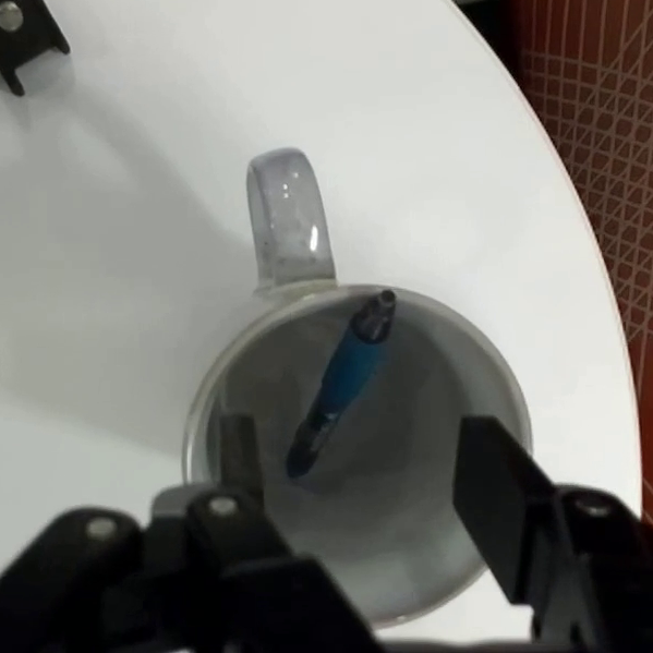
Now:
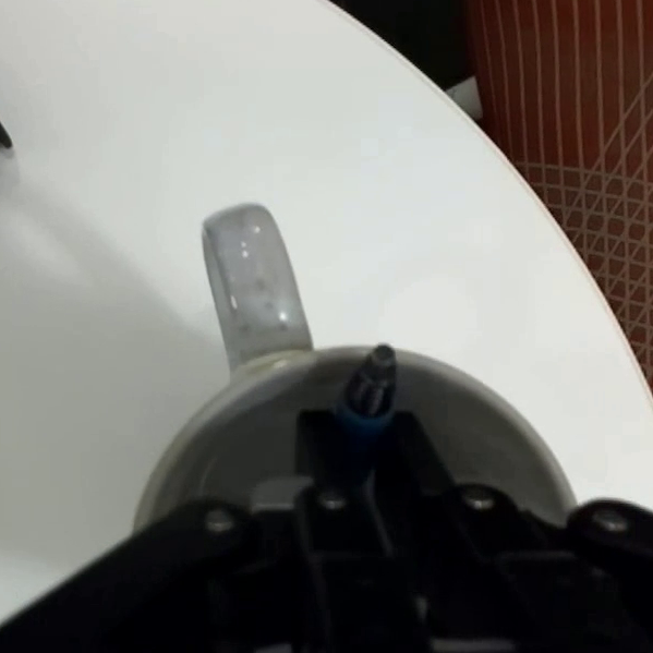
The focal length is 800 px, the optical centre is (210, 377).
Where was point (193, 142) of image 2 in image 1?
[234, 56]
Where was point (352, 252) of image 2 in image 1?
[370, 168]
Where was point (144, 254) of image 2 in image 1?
[184, 160]
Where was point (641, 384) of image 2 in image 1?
[610, 302]
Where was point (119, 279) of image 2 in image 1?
[161, 182]
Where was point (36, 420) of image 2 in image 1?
[84, 303]
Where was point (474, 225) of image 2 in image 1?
[481, 148]
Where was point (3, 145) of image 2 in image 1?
[62, 51]
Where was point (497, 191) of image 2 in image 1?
[506, 117]
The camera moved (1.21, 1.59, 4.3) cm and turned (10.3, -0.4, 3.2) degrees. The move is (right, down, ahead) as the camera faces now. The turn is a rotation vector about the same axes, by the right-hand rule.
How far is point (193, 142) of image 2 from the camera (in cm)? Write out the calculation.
In image 1: (234, 56)
Lens distortion: small
With the camera's turn undone = (234, 56) rotated by (-10.3, 0.4, -3.2) degrees = (225, 212)
Parallax in y = 212 − 142 = 70 px
Pixels from centre = 212 − 377 = -165 px
Depth = (focal length × move down − pixels from centre × move ahead) ÷ parallax = (800 × 1.59 − (-165) × 4.3) ÷ 70 = (1272 − (-709.5)) ÷ 70 = 1981.5 ÷ 70 = 28.3 cm
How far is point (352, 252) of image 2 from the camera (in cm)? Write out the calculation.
In image 1: (370, 168)
Lens distortion: small
With the camera's turn undone = (370, 168) rotated by (-10.3, 0.4, -3.2) degrees = (363, 308)
Parallax in y = 308 − 252 = 56 px
Pixels from centre = 308 − 377 = -69 px
Depth = (focal length × move down − pixels from centre × move ahead) ÷ parallax = (800 × 1.59 − (-69) × 4.3) ÷ 56 = (1272 − (-296.7)) ÷ 56 = 1568.7 ÷ 56 = 28.0 cm
